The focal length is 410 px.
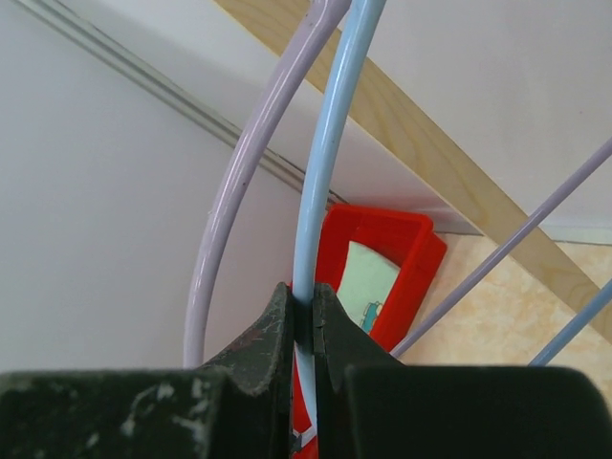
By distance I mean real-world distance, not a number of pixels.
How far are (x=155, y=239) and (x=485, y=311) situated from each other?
21.79 inches

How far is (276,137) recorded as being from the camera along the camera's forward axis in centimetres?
74.9

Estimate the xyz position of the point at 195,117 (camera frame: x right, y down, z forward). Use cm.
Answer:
(-19.6, -20.0, 74.4)

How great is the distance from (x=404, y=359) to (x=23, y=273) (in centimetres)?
60.5

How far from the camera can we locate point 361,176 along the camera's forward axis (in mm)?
732

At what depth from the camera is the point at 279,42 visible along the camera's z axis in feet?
0.498

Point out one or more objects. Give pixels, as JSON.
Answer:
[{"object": "lavender hanger", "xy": [241, 163]}, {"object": "light blue hanger", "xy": [327, 163]}]

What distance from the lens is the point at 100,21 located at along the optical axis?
0.628 metres

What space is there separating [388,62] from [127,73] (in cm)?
46.9

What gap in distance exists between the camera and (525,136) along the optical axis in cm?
43.1

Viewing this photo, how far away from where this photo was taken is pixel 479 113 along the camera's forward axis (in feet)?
1.415

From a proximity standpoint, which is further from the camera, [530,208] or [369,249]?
[369,249]

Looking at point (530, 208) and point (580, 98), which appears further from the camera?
point (530, 208)

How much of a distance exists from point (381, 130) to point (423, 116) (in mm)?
21

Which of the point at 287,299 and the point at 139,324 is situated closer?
the point at 287,299

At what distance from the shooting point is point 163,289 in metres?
0.754

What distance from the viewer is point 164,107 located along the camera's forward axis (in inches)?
28.84

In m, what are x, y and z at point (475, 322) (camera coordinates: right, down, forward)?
(0.237, 0.130, 0.566)
